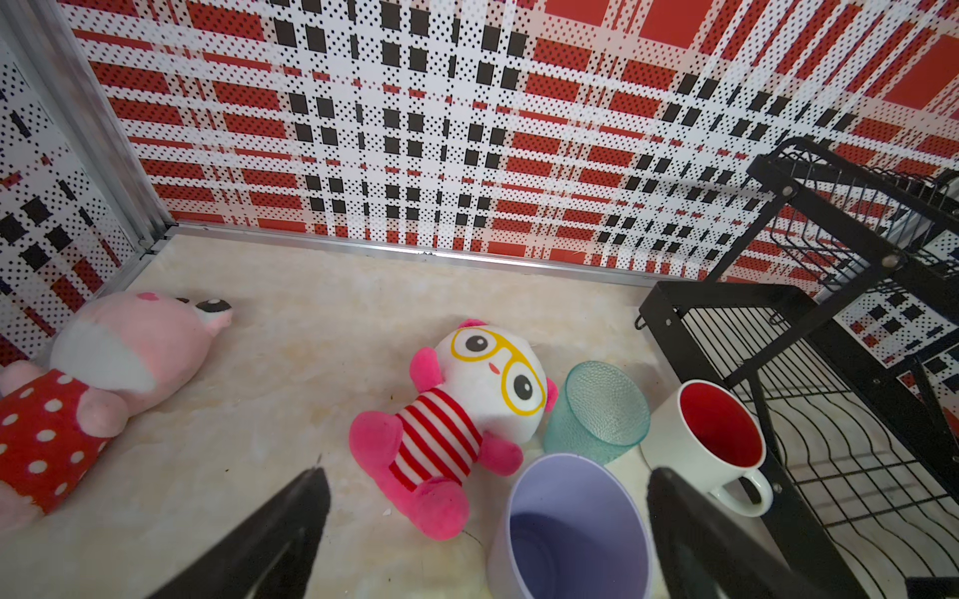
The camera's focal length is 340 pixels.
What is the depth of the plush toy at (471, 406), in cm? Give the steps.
True size ≈ 17.7 cm
Opposite edges: (387, 497), (529, 345)
Size in pixels = sqrt((529 - 387)^2 + (497 - 345)^2) = 208 px
Distance from the camera = focal length * true size / size in pixels = 340 * 17.7 / 208 = 28.9 cm
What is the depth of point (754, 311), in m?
0.586
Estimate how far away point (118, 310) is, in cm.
27.3
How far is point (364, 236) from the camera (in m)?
0.552
